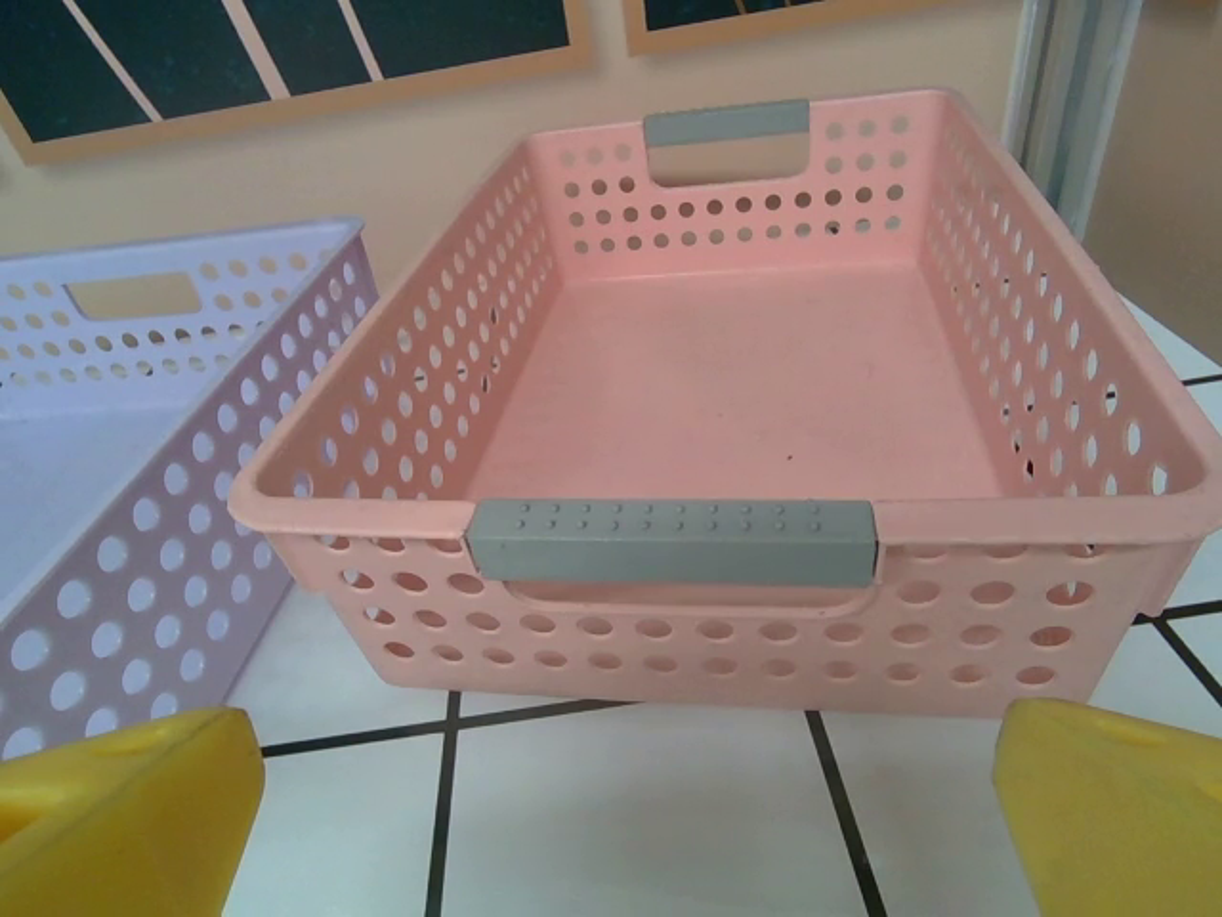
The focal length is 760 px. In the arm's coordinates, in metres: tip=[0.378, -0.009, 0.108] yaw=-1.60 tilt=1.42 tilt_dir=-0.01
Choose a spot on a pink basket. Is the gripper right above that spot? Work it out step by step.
Pink basket: at (745, 383)
Going straight down, the gripper lands: below the image
Error right in the image ≈ 0.042 m
Error up in the image ≈ 0.224 m
Image right, in the arm's axes = (cos(yaw), sin(yaw)) = (cos(-1.60), sin(-1.60)) = (-0.029, -1.000)
Image up, in the arm's axes = (-sin(yaw), cos(yaw)) = (1.000, -0.029)
Move = error right × image right + error up × image up = 0.042 × (-0.029, -1.000) + 0.224 × (1.000, -0.029) = (0.223, -0.048) m
Target = tip + move = (0.378, -0.009) + (0.223, -0.048) = (0.601, -0.057) m
Length of the move = √(0.223² + (-0.048)²) = 0.228 m
Lined up (within 0.02 m)? 0.228 ≥ 0.02, so no
